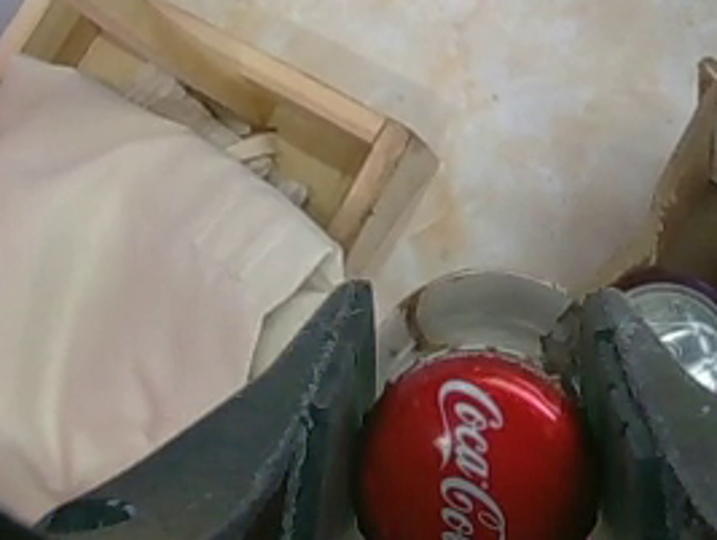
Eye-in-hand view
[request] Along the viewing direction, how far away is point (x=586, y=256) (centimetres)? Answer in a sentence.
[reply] The distance between the lens and point (x=586, y=256) is 51.3 cm.
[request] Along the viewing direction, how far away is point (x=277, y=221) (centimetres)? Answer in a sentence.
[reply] The distance between the lens and point (x=277, y=221) is 46.6 cm.
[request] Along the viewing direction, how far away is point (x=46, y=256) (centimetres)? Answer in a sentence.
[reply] The distance between the lens and point (x=46, y=256) is 51.5 cm.
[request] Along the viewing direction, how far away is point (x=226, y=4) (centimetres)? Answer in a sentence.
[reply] The distance between the lens and point (x=226, y=4) is 60.3 cm.
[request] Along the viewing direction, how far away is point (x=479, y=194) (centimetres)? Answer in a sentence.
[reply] The distance between the lens and point (x=479, y=194) is 53.6 cm.
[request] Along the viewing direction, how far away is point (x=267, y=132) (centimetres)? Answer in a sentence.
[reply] The distance between the lens and point (x=267, y=132) is 56.8 cm.
